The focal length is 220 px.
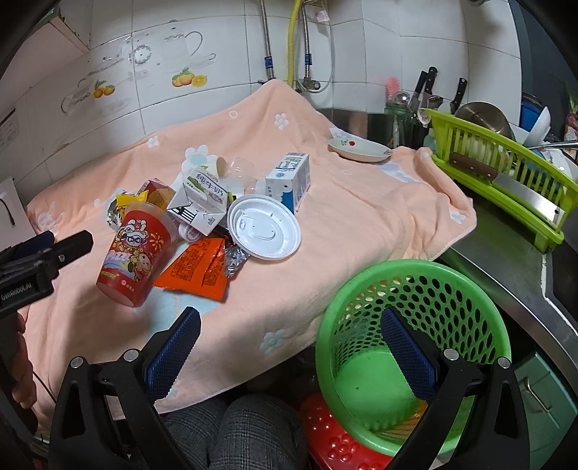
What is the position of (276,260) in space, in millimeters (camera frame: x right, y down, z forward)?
(-15, 18, 267)

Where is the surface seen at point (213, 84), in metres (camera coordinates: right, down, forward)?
(-0.211, -0.455, 0.479)

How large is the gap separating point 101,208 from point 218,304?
501 millimetres

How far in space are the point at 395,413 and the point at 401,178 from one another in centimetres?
51.3

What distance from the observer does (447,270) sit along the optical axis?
274 mm

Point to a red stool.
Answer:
(335, 441)

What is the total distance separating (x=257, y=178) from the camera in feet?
1.519

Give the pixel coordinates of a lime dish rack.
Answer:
[506, 169]

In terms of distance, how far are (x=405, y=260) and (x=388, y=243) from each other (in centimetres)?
4.4

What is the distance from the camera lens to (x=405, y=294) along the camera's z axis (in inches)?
12.58

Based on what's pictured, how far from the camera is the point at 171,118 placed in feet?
1.548

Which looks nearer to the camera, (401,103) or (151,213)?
(151,213)

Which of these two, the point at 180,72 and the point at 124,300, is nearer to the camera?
the point at 124,300

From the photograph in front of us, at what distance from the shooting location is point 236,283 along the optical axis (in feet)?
0.797

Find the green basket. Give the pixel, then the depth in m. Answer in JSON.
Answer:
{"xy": [361, 285], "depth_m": 0.280}

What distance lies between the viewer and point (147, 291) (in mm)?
235

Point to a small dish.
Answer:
[359,150]

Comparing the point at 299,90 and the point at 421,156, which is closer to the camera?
the point at 421,156

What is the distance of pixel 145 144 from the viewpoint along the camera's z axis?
45.2 cm

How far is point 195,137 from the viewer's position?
20.18 inches

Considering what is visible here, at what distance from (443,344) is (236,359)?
34.7cm
